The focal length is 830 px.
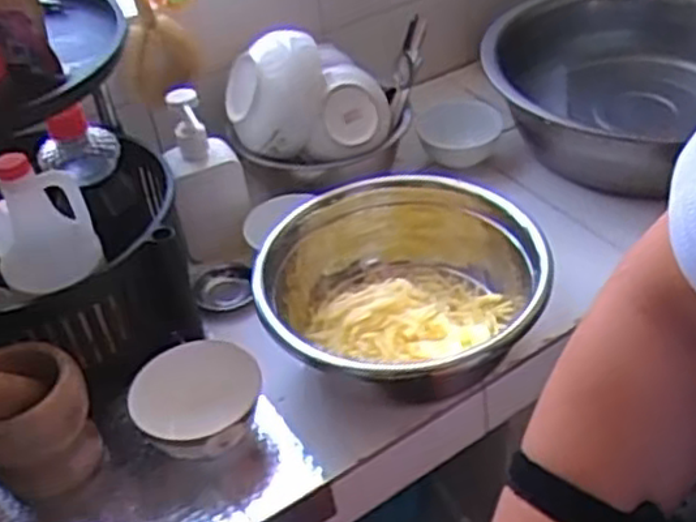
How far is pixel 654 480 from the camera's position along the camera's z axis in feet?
1.329

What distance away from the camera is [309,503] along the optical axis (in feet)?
2.358

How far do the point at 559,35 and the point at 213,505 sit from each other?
0.758 metres

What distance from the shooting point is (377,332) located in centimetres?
77.1

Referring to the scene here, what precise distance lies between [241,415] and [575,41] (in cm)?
69.8

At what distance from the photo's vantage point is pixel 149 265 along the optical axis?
77.6cm

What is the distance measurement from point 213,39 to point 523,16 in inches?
16.53

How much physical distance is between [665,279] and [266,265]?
1.536 feet

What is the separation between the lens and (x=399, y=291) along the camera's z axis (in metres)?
0.804

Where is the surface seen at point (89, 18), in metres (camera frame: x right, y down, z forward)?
(-0.230, -0.216, 0.762)

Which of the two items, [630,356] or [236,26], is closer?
[630,356]

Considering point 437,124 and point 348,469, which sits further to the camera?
point 437,124

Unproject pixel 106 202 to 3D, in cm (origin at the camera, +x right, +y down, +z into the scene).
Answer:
(-22.5, -5.4, 79.0)

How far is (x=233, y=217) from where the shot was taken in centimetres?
91.5

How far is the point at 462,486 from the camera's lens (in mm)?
1177

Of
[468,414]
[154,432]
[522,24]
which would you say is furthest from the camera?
[522,24]

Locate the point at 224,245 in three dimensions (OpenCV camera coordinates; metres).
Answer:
(-0.137, -0.017, 0.939)

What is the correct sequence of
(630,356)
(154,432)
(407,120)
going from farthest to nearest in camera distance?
(407,120) → (154,432) → (630,356)

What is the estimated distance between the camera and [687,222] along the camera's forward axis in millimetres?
374

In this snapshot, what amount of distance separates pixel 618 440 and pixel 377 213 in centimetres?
48.2

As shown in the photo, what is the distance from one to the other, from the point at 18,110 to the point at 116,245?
0.159m

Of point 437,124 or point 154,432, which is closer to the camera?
point 154,432

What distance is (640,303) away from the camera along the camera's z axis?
1.339ft
